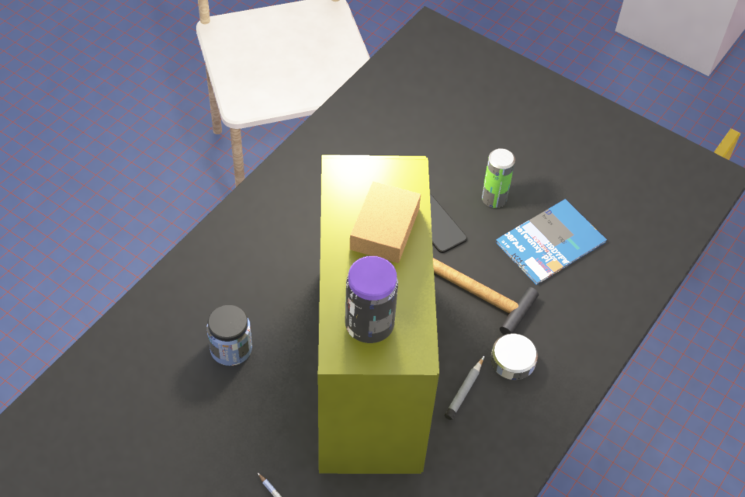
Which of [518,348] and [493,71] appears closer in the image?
[518,348]

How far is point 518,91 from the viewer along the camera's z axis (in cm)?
255.6

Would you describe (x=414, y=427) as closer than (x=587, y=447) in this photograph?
Yes

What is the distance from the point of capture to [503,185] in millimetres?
2293

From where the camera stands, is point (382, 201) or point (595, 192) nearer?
point (382, 201)

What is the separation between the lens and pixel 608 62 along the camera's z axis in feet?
12.446

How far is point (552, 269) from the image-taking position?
225.6cm

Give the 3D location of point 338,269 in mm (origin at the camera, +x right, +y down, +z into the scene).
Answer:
(-54, 33, 1824)

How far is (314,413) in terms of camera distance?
2.059 m

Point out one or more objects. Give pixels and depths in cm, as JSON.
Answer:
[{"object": "jar", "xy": [229, 335], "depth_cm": 203.6}]

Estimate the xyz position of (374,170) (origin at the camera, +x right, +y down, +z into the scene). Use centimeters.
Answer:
(0.3, -13.4, 194.9)

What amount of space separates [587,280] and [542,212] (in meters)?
0.181

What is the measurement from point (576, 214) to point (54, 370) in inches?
42.59

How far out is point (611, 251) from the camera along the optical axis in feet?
7.540

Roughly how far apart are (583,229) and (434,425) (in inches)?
21.62

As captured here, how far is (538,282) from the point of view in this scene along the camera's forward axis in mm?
2246

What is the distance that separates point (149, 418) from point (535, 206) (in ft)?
2.952

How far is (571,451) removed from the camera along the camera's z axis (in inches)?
115.82
